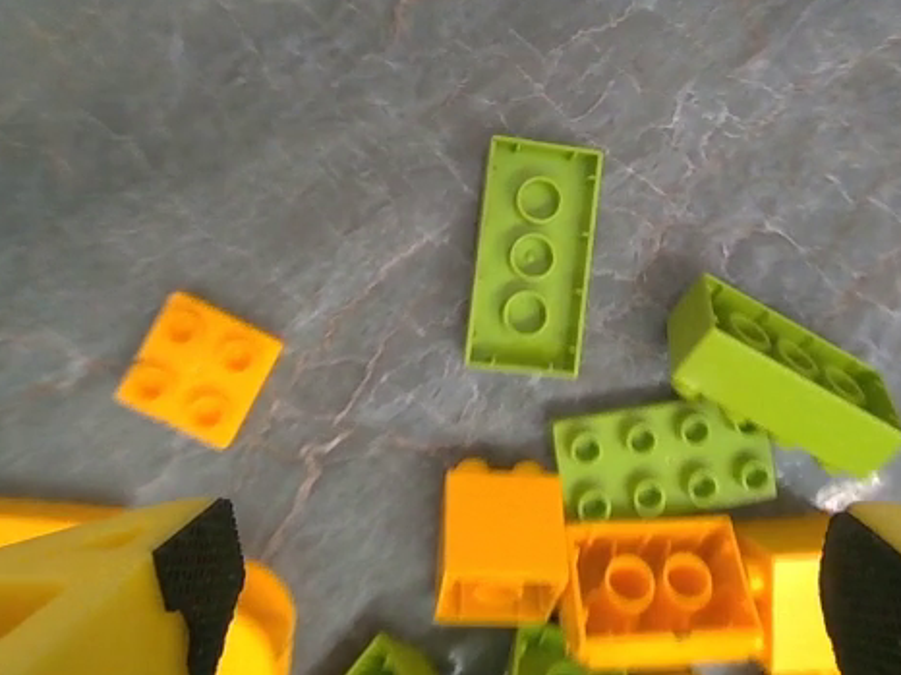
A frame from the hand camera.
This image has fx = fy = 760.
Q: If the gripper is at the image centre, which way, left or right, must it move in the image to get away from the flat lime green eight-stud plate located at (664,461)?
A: Left.
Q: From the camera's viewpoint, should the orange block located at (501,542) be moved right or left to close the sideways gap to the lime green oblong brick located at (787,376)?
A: Right.
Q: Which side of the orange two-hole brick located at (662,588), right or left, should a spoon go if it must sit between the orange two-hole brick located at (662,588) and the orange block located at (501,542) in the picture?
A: Left.
